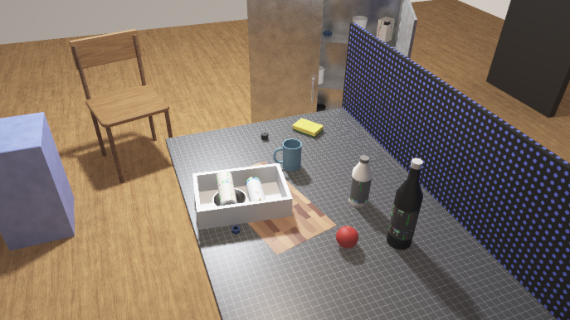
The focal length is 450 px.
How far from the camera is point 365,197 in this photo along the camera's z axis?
4.850 ft

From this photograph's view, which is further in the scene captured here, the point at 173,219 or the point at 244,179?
the point at 173,219

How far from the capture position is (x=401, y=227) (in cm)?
128.5

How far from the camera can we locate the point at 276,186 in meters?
1.578

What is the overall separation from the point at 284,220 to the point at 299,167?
0.938ft

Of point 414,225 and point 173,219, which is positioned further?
point 173,219

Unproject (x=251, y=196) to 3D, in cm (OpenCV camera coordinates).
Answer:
(-10.9, 12.1, 145.8)

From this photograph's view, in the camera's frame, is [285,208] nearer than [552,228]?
No

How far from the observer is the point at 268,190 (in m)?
1.558

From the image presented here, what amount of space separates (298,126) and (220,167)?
15.66 inches

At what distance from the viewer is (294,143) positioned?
1663 millimetres

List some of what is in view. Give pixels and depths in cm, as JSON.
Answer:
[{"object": "bottle", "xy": [361, 182], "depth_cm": 143.8}, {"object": "sponge", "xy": [308, 128], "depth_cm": 186.8}, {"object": "can", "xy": [255, 189], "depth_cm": 147.7}]

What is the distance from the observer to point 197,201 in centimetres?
139.5

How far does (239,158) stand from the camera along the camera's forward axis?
1.722m

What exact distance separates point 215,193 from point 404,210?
0.648 m

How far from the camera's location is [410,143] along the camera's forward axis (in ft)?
5.306

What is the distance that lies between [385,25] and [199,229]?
5.902 ft

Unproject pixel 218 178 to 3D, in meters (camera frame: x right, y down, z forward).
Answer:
(-0.219, 0.062, 1.471)
